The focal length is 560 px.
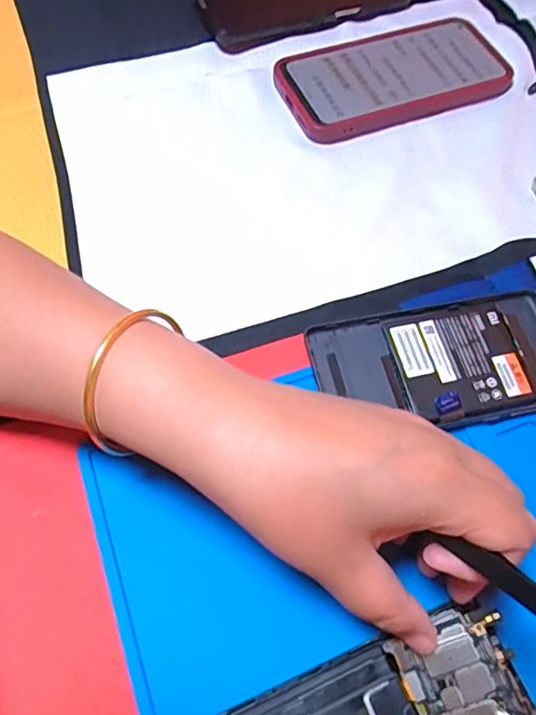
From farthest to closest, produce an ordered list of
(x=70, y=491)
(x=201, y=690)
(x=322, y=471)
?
(x=70, y=491) > (x=201, y=690) > (x=322, y=471)

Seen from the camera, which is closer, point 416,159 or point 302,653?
point 302,653

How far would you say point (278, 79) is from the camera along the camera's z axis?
393 millimetres

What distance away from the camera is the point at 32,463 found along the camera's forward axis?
0.274m

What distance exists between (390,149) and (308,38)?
0.120m

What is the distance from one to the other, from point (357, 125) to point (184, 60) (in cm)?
14.3

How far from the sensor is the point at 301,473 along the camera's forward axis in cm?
19.7

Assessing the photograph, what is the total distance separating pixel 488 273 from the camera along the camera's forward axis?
1.083 ft

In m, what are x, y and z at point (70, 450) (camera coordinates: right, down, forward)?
(-0.098, 0.046, 0.277)

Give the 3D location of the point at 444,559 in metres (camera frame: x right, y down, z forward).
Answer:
(0.068, 0.077, 0.216)

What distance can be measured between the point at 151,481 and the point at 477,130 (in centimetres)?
31.8

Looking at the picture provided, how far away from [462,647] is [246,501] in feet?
0.369

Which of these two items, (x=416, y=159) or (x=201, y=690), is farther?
(x=416, y=159)

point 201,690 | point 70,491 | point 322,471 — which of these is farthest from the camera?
point 70,491

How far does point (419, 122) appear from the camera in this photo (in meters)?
0.390

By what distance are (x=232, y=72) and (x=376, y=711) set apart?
402 millimetres

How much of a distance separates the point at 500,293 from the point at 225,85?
0.245 meters

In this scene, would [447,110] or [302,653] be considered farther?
[447,110]

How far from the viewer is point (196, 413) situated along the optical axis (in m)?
0.202

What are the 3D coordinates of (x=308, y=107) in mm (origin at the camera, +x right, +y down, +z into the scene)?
(27, -167, 376)

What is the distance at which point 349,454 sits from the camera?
20.0 centimetres

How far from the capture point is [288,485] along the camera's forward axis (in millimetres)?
197

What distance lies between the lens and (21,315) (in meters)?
0.228
